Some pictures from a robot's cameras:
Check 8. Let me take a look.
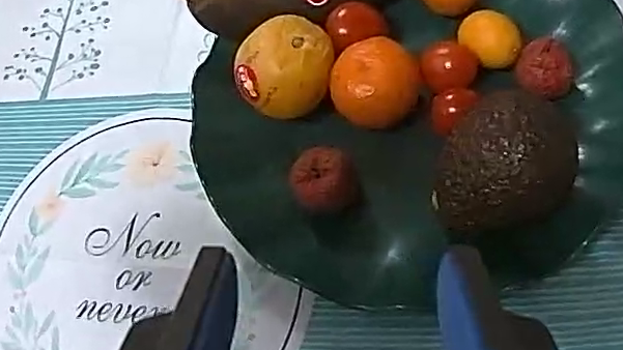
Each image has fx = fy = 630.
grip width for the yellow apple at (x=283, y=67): 48 mm
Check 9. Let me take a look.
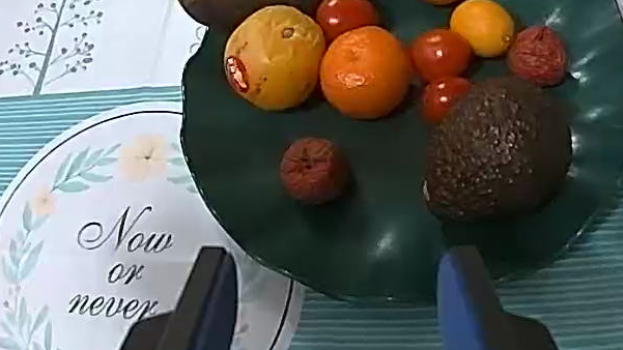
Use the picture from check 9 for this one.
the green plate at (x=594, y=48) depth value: 313 mm
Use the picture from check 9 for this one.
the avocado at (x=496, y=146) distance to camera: 252 mm
